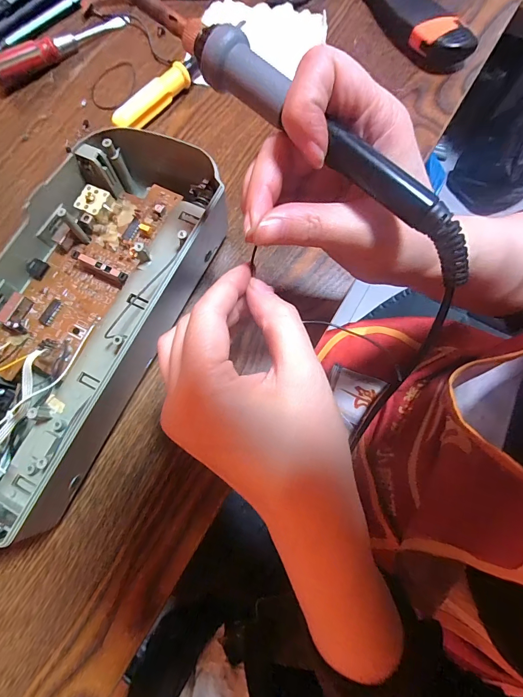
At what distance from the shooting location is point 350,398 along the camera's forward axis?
412 millimetres

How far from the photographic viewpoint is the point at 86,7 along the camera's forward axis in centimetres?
35.2

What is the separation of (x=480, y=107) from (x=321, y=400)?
127.5 centimetres

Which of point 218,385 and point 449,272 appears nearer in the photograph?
point 218,385

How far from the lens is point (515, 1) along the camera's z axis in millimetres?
358

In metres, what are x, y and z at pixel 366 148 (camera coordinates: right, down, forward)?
(0.041, -0.079, 0.145)

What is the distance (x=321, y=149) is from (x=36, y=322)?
0.706 ft

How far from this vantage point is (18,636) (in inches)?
7.87

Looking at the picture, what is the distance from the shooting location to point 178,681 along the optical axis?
533mm

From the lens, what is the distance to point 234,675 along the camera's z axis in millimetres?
600

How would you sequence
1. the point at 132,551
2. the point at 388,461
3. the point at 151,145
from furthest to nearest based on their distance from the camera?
the point at 388,461 > the point at 151,145 > the point at 132,551

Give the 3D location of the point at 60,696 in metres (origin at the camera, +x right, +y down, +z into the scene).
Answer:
(-0.118, 0.205, 0.190)

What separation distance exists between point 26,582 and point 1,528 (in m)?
0.05

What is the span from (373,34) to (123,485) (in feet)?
1.49

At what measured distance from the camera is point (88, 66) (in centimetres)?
33.6

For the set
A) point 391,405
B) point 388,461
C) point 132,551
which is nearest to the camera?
point 132,551

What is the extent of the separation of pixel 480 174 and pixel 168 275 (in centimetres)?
120.4

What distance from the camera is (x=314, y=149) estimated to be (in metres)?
0.14

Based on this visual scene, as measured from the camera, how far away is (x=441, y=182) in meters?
1.16

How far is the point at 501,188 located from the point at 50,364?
1.28 m

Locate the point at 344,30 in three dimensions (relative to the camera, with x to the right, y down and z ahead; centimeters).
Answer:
(7.6, -29.8, 34.7)
